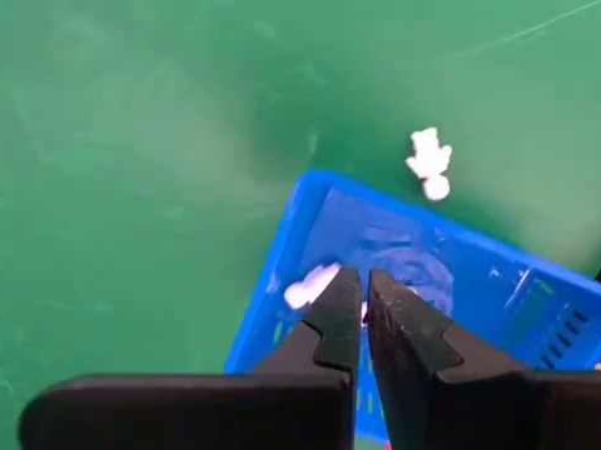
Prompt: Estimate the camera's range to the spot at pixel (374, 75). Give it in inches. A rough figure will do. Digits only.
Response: 8

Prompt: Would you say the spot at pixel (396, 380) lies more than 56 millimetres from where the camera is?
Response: yes

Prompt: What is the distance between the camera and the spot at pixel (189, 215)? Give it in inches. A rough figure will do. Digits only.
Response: 9

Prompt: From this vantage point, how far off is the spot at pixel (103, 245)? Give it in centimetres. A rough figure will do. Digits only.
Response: 24

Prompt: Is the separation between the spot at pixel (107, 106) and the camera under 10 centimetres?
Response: no

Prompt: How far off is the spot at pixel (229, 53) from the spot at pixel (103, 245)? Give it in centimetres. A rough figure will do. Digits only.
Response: 13

